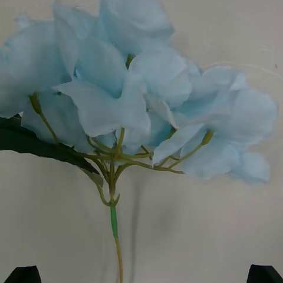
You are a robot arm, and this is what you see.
Measure the spot at [32, 15] to the stem located at [120, 274], straight line.
a: 14.3 inches b: 5.1 inches c: 8.5 inches d: 3.0 inches
c: 8.5 inches
Compare the depth of the spot at [127, 229] and the spot at [32, 15]. Which is farther?
a: the spot at [32, 15] b: the spot at [127, 229]
b: the spot at [127, 229]
Which of the stem located at [120, 274] and the spot at [220, 67] is the camera farther from?
a: the stem located at [120, 274] b: the spot at [220, 67]
a: the stem located at [120, 274]
